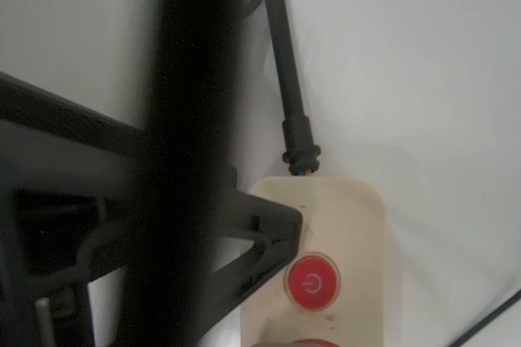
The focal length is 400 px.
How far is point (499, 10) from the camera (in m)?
0.141
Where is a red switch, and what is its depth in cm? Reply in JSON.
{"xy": [313, 278], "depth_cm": 11.8}
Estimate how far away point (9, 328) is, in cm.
6.3
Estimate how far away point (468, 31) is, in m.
0.142
